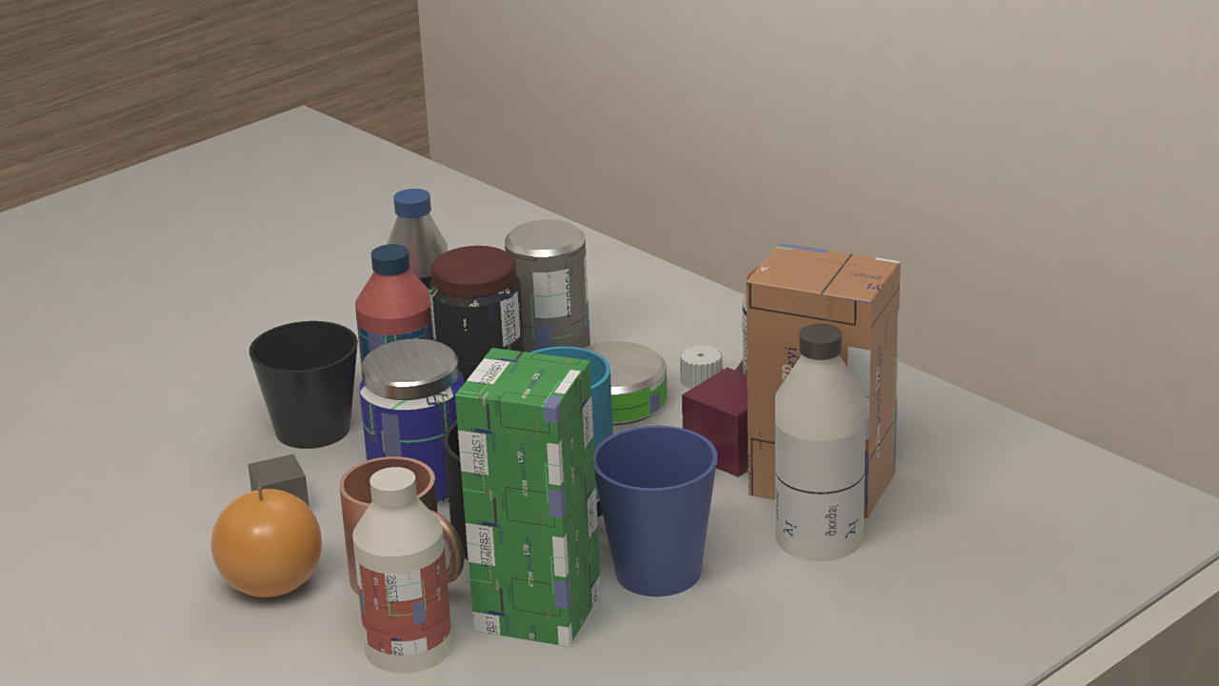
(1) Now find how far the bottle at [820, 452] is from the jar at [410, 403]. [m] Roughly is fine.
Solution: around 0.3 m
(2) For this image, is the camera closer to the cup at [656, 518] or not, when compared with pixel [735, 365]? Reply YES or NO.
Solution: YES
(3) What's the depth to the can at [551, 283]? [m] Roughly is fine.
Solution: around 1.9 m
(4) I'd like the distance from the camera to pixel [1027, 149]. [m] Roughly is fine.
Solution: around 2.0 m
